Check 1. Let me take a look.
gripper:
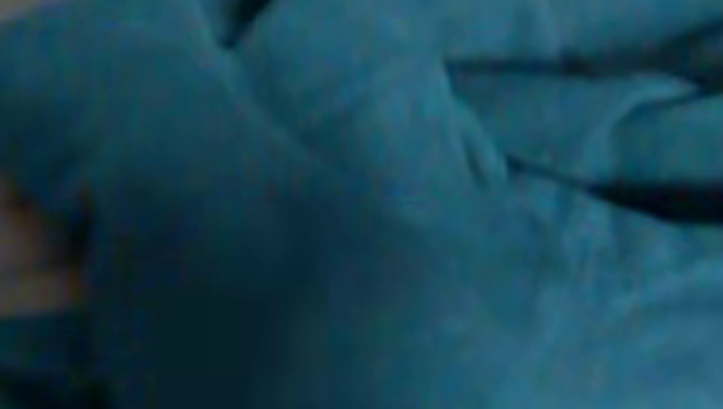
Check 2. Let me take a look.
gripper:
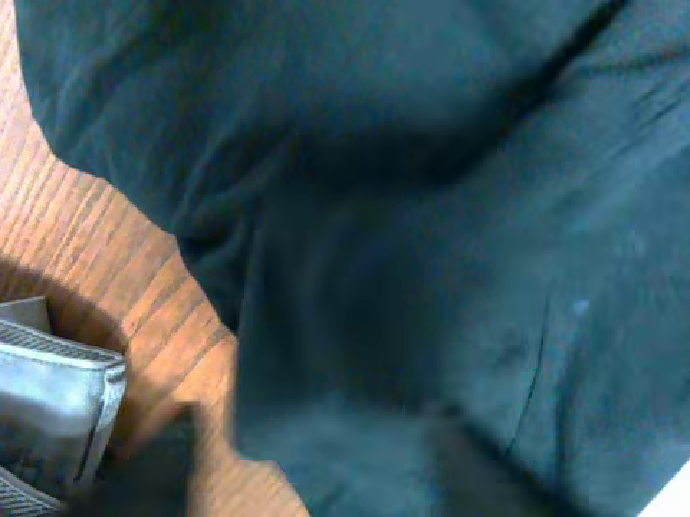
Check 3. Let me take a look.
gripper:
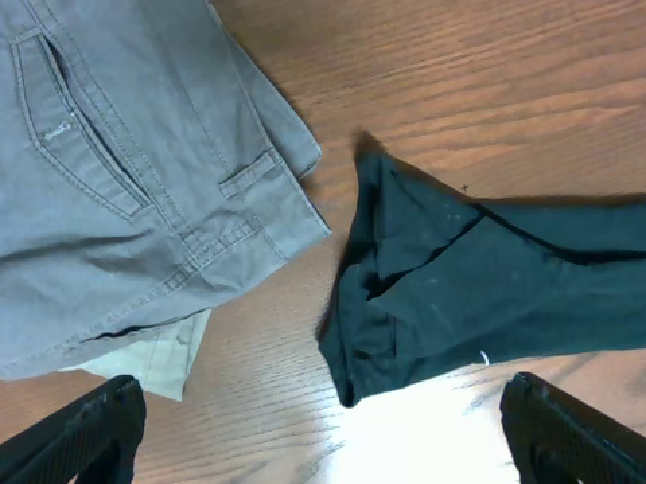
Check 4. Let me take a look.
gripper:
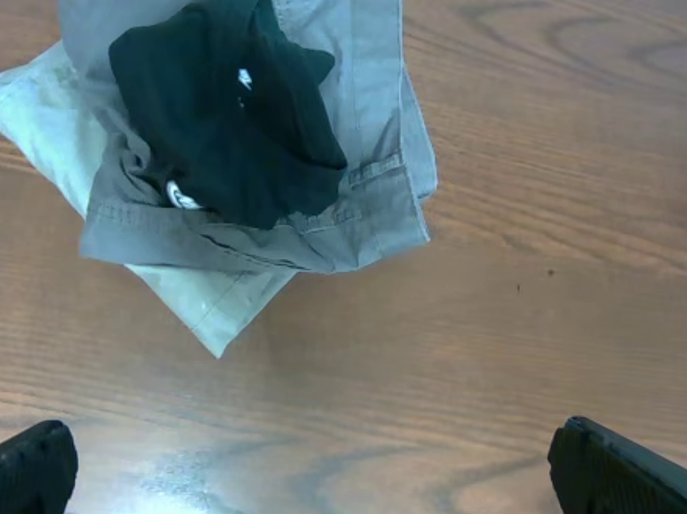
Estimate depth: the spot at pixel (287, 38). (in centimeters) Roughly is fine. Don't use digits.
thirty-nine centimetres

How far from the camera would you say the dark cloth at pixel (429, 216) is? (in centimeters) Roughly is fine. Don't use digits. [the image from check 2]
fourteen centimetres

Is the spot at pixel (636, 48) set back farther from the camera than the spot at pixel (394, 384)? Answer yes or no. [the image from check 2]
no

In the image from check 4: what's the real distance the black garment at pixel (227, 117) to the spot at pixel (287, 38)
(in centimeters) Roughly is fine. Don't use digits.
nine centimetres

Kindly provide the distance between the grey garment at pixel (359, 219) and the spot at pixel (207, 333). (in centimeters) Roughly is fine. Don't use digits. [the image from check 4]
fourteen centimetres

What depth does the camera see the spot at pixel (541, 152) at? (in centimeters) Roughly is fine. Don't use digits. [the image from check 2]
thirteen centimetres

